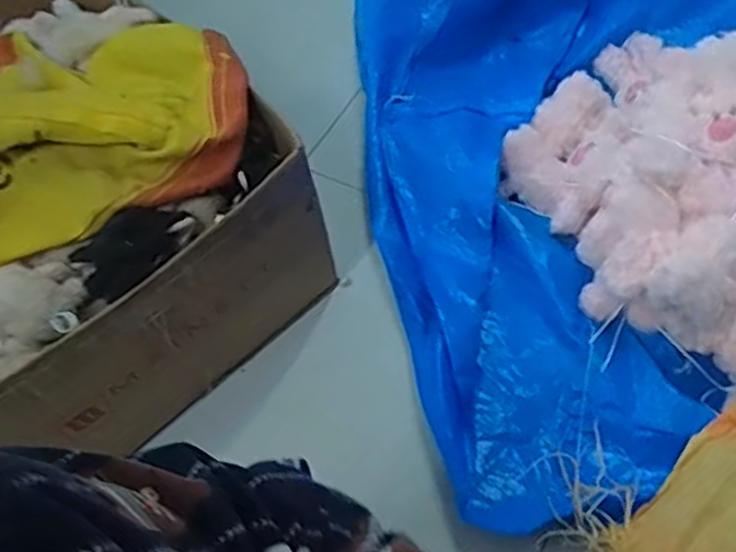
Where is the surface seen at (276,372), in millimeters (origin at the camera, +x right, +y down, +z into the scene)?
(-125, 135, 1011)

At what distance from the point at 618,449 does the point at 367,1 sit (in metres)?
0.937

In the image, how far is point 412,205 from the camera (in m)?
1.088

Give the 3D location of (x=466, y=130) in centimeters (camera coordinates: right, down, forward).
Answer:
(15.6, -22.8, 113.7)

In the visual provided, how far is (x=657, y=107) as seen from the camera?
1030 mm

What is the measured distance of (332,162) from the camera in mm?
1254

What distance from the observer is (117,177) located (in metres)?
0.820

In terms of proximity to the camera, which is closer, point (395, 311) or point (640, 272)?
point (640, 272)

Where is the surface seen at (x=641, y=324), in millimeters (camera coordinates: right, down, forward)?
(374, 67, 962)

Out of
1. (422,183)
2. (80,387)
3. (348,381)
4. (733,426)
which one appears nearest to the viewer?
(733,426)

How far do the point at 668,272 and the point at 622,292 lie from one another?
7.3cm

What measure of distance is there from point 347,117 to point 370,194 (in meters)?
0.182

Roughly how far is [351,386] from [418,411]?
0.336 feet

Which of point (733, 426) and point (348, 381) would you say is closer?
point (733, 426)

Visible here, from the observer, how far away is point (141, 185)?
32.13 inches

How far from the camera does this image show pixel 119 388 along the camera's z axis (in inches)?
31.71

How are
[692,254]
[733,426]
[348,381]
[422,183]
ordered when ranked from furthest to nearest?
1. [422,183]
2. [348,381]
3. [692,254]
4. [733,426]

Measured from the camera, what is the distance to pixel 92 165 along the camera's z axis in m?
0.833

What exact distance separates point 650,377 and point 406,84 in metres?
0.602

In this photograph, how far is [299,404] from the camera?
0.981 meters

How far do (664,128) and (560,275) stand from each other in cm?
24.3

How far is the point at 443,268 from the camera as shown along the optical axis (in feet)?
3.438
